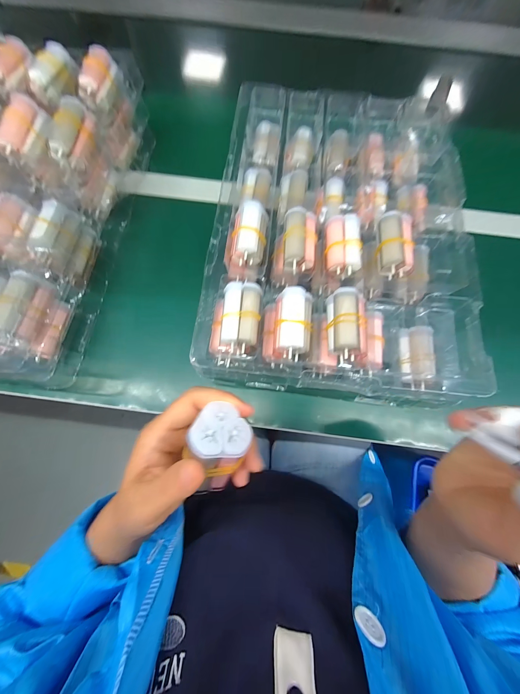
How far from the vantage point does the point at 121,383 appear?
1.223 feet

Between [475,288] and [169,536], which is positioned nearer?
[169,536]

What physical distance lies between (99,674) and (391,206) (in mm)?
479

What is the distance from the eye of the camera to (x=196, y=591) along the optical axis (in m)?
0.186

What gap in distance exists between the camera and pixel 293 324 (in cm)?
24.5

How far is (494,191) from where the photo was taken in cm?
133.4

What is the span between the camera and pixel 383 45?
1022 mm

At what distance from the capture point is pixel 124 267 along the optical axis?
354 mm

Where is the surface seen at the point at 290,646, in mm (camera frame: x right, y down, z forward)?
(19, 185, 159)

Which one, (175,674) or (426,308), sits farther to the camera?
(426,308)

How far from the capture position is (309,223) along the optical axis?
0.280 metres

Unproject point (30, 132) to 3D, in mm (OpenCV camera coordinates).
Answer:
(-240, -224, 269)

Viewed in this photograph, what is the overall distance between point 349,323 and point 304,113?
338mm

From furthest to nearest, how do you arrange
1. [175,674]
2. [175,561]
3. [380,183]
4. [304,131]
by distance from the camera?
[304,131], [380,183], [175,561], [175,674]

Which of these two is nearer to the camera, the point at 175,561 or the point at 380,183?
the point at 175,561

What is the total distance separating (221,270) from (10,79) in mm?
330

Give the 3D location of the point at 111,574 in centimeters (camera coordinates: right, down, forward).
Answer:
(-11.6, 17.8, 20.1)

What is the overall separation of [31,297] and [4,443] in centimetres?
96.7

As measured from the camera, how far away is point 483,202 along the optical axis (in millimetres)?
1391

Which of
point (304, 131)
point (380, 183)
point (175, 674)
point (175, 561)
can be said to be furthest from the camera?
point (304, 131)

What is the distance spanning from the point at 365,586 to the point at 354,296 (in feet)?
0.766

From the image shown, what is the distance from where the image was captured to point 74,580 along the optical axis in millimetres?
195

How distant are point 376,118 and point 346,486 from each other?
0.529m
